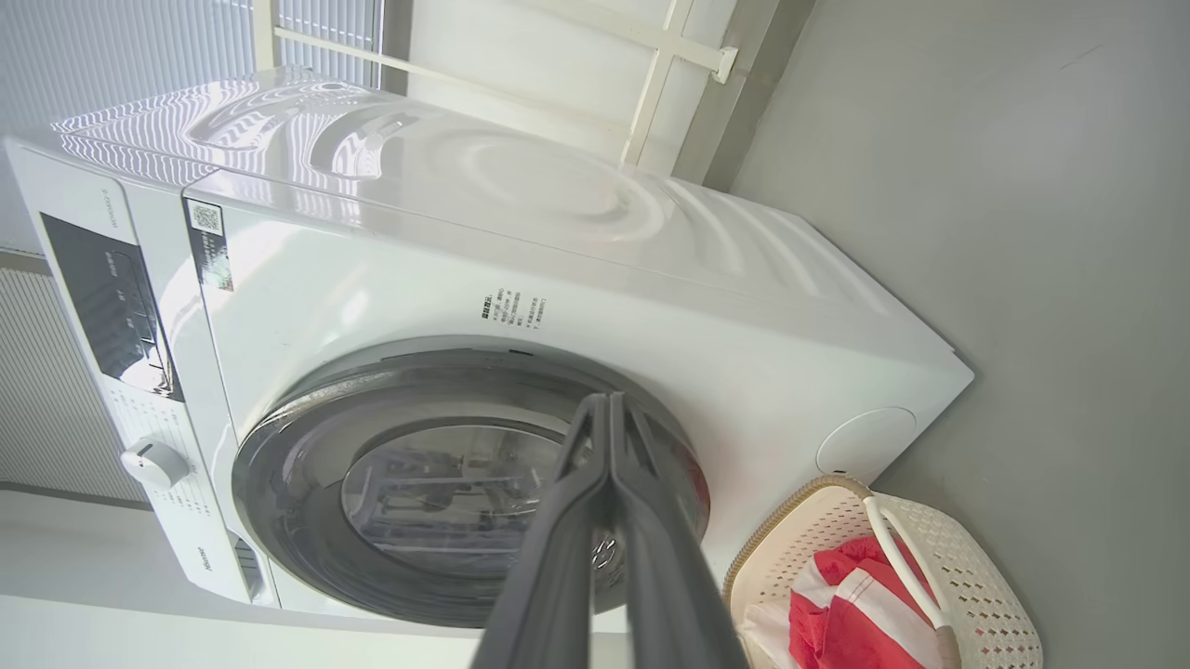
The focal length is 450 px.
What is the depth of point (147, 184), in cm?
30.7
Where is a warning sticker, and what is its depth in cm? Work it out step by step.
Position in the image: (514, 309)
Opposite edges: (483, 301), (543, 316)
Size in pixels = sqrt((543 - 483)^2 + (316 - 301)^2) = 62 px
Physical size ≈ 5.0 cm
Depth = focal length * physical size / size in pixels = 450 * 5.0 / 62 = 36.3 cm
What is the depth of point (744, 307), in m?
0.42
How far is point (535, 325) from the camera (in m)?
0.39
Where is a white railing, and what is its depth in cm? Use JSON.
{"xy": [663, 38], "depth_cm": 109.9}
